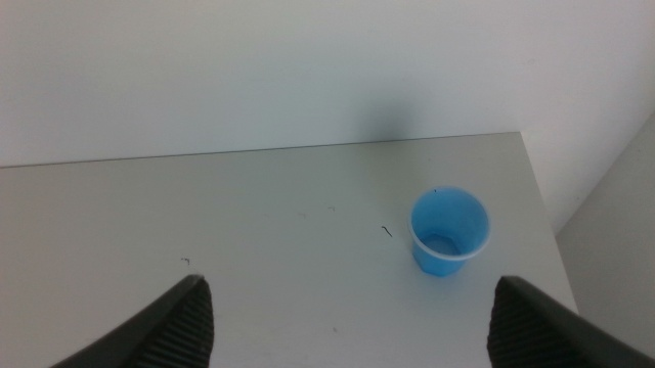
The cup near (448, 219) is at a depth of 45 centimetres.
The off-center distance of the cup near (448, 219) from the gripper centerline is 11 centimetres right.
